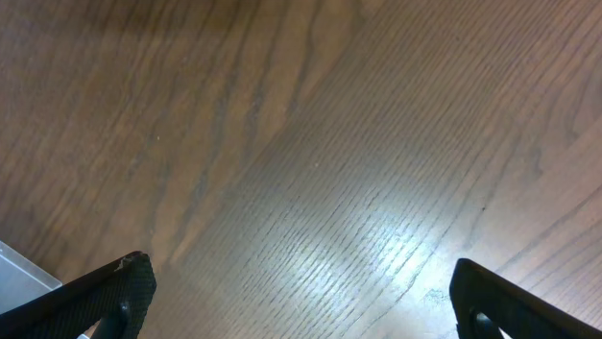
Query: Next, the distance between the point at (508, 199) and the point at (240, 48). (Unit: centimetres)
Result: Approximately 22.7 centimeters
Query: What distance separates the point at (162, 69) from the camera in centimetres?
Result: Approximately 19.9 centimeters
Query: Which of these two is further from the camera: the point at (366, 113), the point at (400, 326)?
Result: The point at (400, 326)
Query: What distance is the point at (565, 233) from the camera at in centimetres?
Result: Approximately 25.3 centimeters
